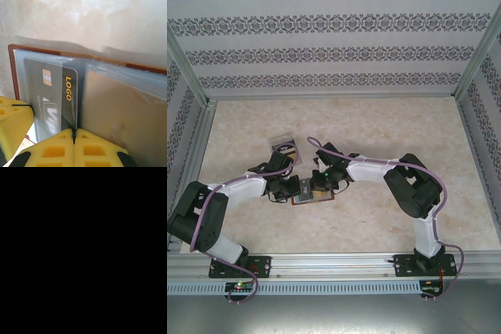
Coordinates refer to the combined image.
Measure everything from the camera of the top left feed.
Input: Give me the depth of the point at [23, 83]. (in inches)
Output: I'd say 4.8 in.
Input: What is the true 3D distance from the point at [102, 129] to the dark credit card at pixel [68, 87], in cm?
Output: About 3.2 cm apart.
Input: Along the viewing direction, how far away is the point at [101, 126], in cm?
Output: Approximately 8.0 cm.
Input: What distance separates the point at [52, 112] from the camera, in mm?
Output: 102 mm or so.
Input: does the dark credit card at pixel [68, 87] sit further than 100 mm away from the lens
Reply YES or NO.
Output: NO
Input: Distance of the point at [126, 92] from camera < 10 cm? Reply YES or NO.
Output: YES
